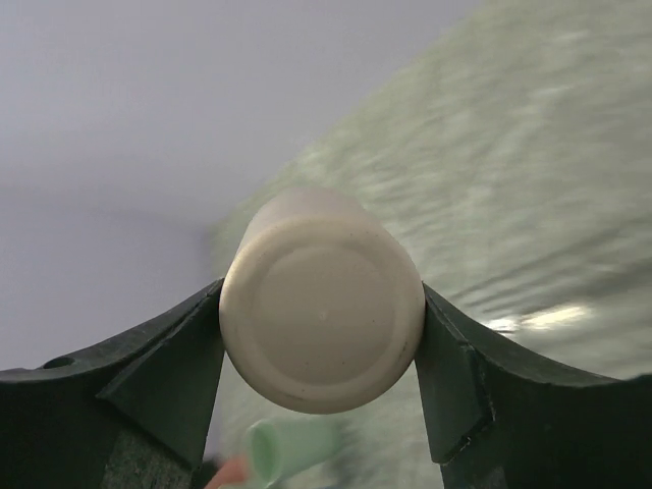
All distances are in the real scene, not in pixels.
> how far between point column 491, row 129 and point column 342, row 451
52.6 centimetres.
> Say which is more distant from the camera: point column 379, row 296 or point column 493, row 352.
Point column 379, row 296.
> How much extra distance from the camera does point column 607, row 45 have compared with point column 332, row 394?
32.0 centimetres.
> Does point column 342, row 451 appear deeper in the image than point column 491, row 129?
Yes.
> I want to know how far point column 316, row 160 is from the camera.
78.5 centimetres.
